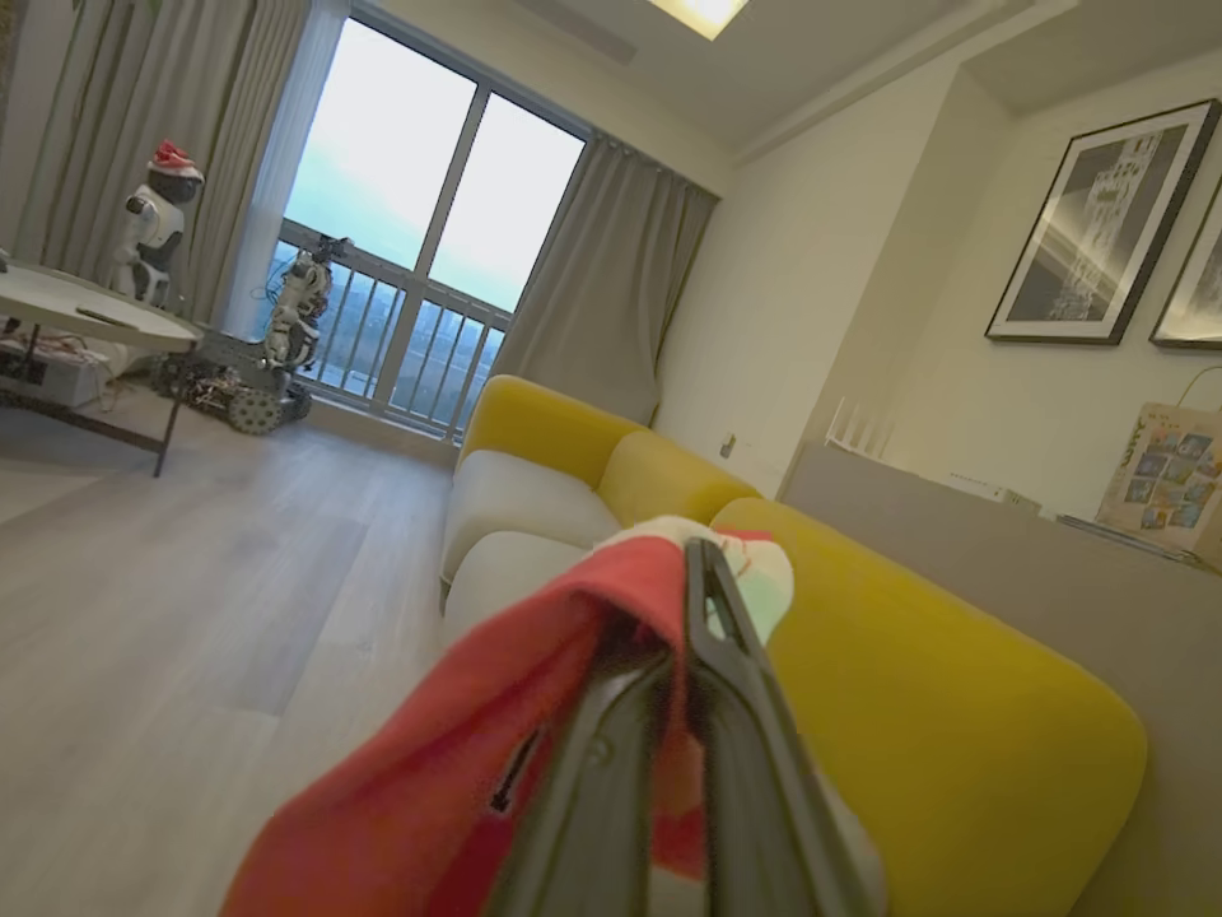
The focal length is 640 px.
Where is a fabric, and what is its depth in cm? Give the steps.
Pixel: (581, 345)
Edges: (543, 251), (674, 307)
Apparent size = √((674 − 543)² + (307 − 251)²) = 142 px
True size ≈ 83.0 cm
Depth = focal length × true size ÷ apparent size = 640 × 83.0 ÷ 142 = 374.1 cm
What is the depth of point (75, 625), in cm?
121.7
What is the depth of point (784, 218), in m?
2.962
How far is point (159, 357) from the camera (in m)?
2.919
